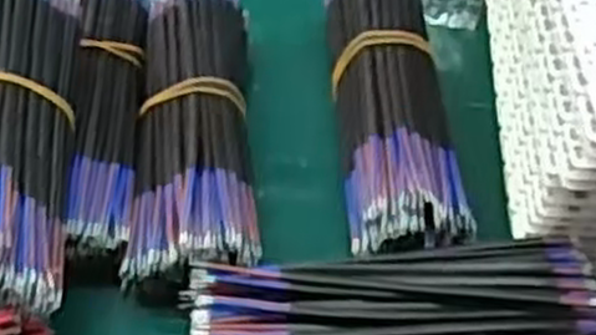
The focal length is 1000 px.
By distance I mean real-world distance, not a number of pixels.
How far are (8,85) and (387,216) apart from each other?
6.12 inches

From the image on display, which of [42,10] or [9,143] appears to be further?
[42,10]

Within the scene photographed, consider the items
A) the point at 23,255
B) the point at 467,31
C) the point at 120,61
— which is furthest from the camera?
the point at 467,31

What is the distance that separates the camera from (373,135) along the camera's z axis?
1.312ft

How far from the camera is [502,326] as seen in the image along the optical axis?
35.3 cm

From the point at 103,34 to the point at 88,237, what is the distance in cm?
10.4

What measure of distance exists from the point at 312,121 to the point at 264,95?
0.093 ft

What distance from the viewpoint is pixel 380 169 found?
15.47 inches

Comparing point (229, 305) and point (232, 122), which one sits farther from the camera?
point (232, 122)

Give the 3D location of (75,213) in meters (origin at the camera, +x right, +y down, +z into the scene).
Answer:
(-0.087, 0.018, 0.389)

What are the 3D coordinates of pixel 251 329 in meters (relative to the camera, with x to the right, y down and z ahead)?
(-0.016, 0.057, 0.356)

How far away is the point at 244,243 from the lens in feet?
1.265

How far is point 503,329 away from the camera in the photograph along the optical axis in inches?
13.87

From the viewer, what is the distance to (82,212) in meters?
0.390

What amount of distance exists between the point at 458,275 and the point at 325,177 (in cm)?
9.0

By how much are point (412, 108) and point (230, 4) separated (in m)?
0.107

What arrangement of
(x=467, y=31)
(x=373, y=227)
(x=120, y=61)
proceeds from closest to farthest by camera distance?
(x=373, y=227)
(x=120, y=61)
(x=467, y=31)

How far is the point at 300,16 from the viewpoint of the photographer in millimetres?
501

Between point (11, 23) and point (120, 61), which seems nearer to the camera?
point (11, 23)

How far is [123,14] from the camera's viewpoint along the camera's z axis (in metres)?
0.458

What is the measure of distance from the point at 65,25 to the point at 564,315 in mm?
228

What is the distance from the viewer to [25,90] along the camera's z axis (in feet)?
1.254

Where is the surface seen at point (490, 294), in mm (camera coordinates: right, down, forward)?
(68, 45, 360)
